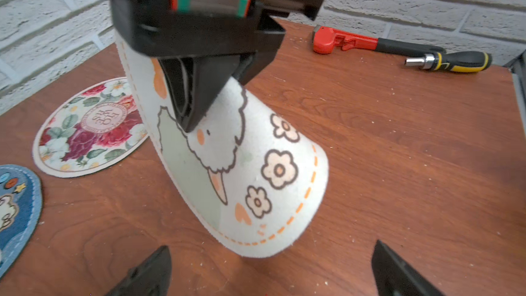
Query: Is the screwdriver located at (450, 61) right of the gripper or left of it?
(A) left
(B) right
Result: B
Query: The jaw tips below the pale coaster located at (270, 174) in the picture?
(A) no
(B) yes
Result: B
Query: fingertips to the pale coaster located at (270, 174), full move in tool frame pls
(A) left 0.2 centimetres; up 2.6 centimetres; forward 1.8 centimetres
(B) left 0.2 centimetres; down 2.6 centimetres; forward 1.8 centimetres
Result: A
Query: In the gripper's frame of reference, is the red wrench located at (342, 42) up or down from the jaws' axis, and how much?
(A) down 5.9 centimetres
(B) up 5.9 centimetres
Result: B
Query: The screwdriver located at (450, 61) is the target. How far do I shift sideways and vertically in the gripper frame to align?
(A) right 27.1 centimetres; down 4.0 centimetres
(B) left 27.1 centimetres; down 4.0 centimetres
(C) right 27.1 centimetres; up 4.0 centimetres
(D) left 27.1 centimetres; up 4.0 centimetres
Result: C
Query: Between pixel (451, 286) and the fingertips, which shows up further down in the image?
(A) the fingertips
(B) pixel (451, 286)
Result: B
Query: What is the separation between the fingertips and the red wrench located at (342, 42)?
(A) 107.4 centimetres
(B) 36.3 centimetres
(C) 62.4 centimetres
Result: B
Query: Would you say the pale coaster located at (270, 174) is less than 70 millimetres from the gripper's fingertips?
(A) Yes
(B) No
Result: A
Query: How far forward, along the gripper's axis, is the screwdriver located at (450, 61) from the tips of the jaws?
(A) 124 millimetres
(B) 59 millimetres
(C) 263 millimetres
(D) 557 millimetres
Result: C
